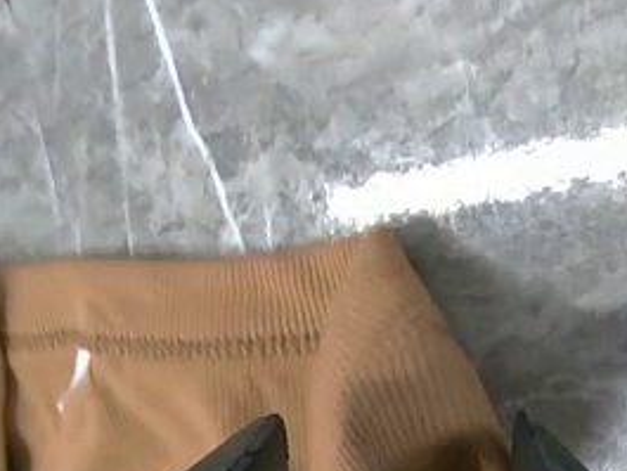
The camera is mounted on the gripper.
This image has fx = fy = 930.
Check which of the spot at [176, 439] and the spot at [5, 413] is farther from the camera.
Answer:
the spot at [5, 413]
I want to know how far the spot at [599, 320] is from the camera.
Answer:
around 6.4 inches
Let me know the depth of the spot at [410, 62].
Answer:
around 7.0 inches
